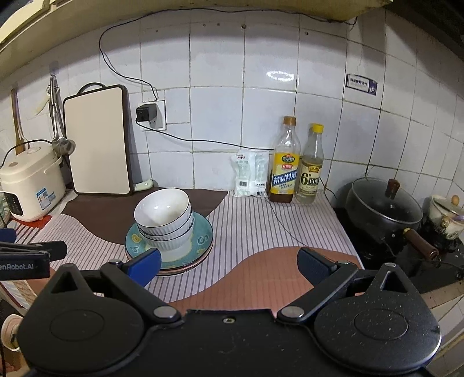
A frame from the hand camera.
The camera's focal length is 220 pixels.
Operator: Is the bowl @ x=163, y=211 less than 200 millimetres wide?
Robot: yes
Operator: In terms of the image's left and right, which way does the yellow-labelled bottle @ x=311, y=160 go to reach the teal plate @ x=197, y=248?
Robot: left
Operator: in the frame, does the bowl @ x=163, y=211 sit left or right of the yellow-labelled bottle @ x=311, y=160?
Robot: left
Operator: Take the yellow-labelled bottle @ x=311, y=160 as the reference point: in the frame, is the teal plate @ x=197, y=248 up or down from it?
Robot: down
